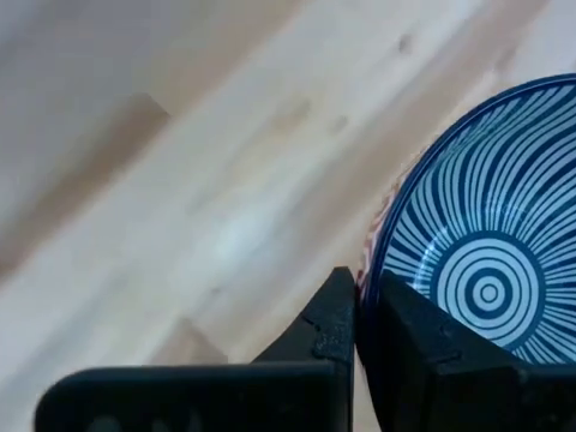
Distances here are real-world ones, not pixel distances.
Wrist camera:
Euclidean distance the spot at pixel 106,357 to the spot at pixel 575,288: 24.0 cm.
camera range to the spot at pixel 106,357: 23.6 cm.
dist the spot at pixel 498,120 to the spot at pixel 447,289: 5.4 cm.
more remote of the spot at pixel 575,288 and the spot at pixel 84,364: The spot at pixel 84,364.
the spot at pixel 447,289 compared to the spot at pixel 445,118, nearer: The spot at pixel 447,289.
